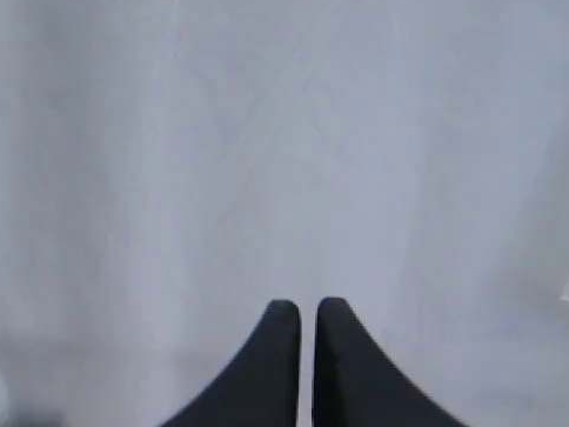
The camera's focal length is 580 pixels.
The depth of the point at (59, 315) is 699mm.
The distance between the lens and the point at (522, 266) is 655mm.
From the lens, the point at (109, 84) is about 633mm away.
The point at (15, 301) has a depth from the camera of 698mm.
